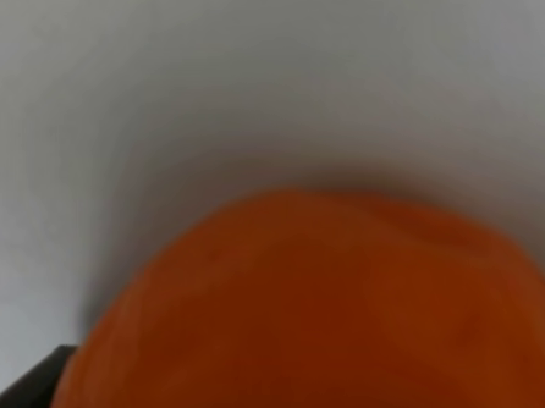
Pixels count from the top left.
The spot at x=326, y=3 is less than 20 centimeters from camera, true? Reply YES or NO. YES
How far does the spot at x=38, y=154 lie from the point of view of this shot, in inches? About 4.4 inches
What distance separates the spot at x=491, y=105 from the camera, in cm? About 10.2 centimeters
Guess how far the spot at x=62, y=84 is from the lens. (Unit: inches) About 4.2 inches
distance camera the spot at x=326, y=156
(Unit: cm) About 10.7 centimeters
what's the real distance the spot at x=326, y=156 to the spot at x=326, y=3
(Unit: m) About 0.022 meters
